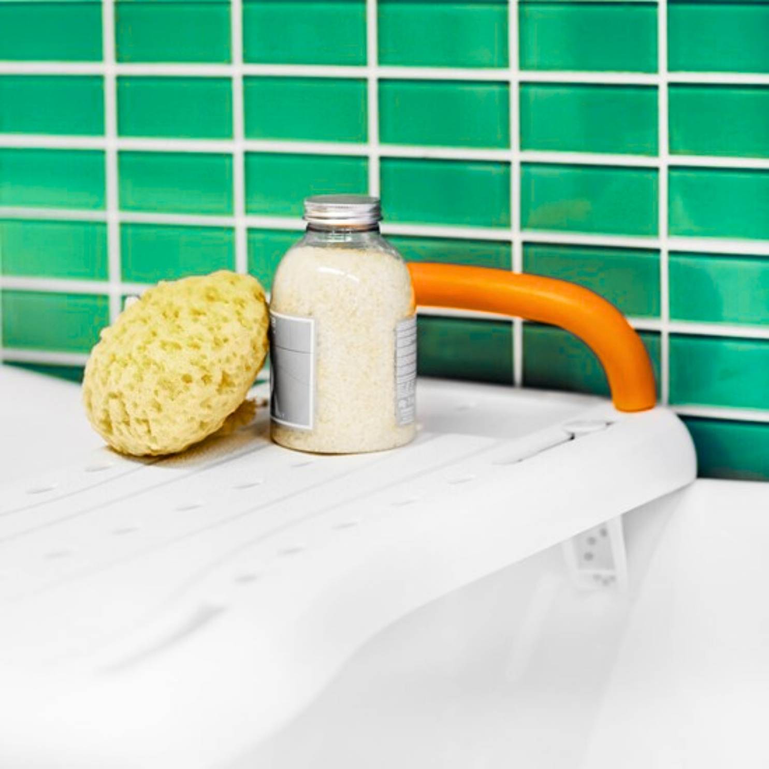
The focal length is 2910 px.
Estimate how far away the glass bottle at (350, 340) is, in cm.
169.5
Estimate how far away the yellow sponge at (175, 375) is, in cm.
167.5
